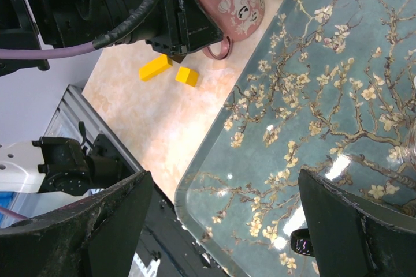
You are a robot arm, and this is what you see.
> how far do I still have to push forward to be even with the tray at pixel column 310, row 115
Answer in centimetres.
15 cm
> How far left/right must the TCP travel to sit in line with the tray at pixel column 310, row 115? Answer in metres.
right by 0.11 m
